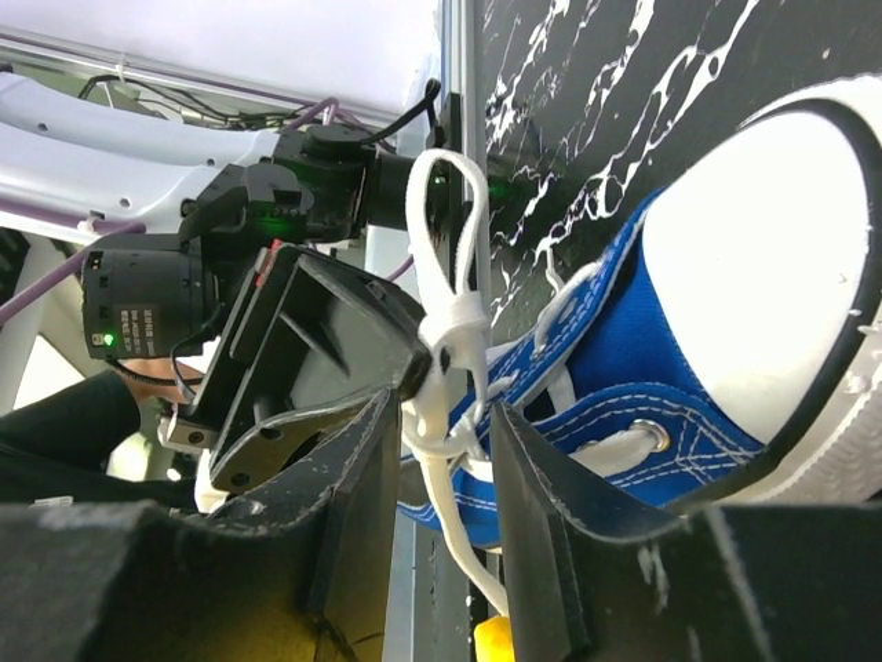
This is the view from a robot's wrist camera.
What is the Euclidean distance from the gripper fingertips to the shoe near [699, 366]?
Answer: It's 67 millimeters.
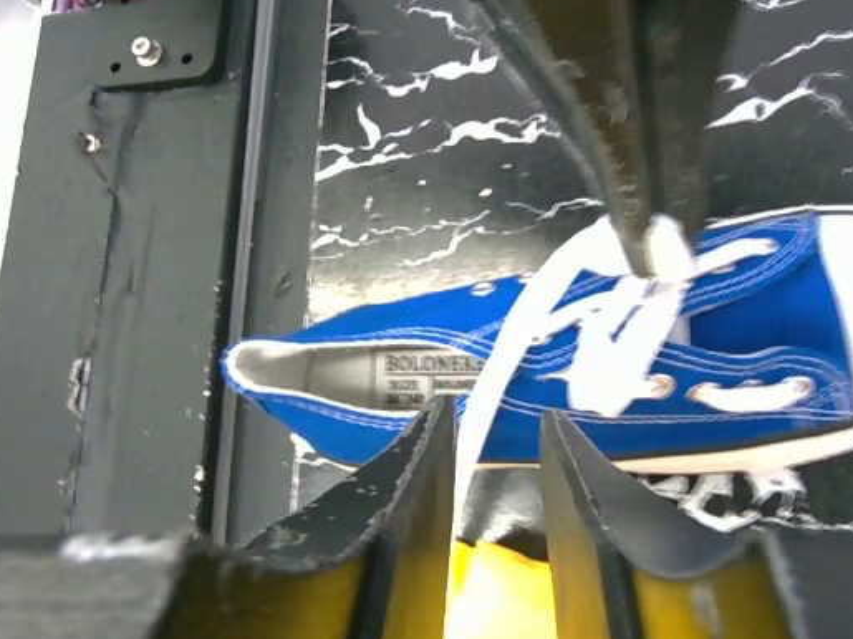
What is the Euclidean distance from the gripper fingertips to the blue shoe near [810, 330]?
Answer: It's 121 millimeters.
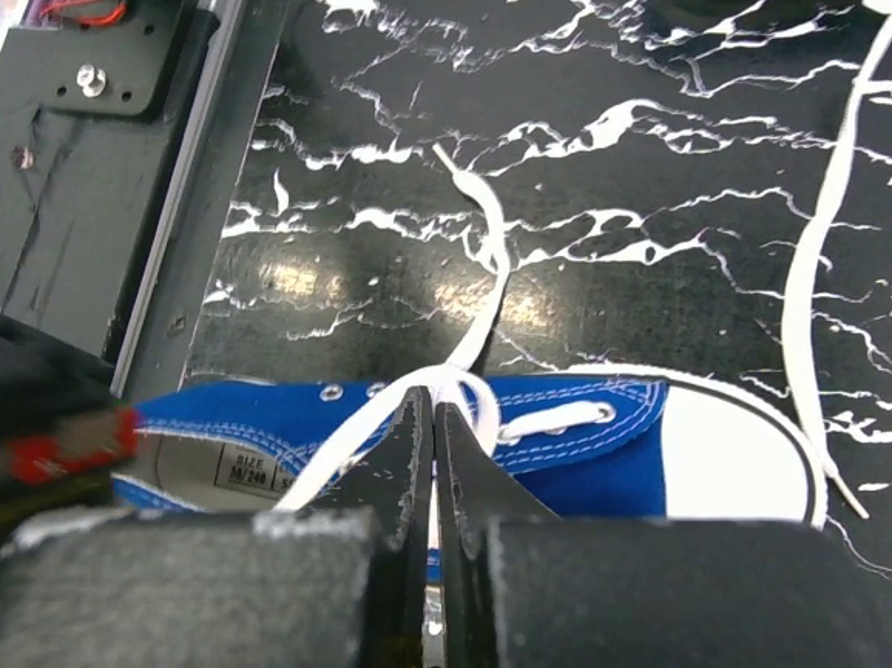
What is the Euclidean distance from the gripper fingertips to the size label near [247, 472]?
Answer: It's 128 millimeters.
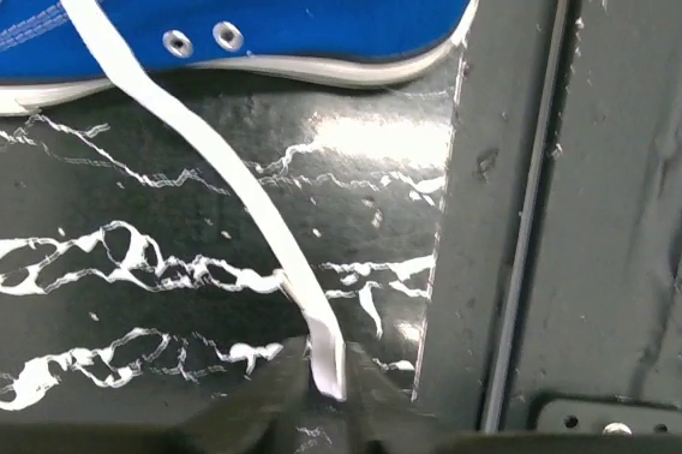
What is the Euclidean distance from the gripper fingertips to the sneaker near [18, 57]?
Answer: It's 143 millimeters.
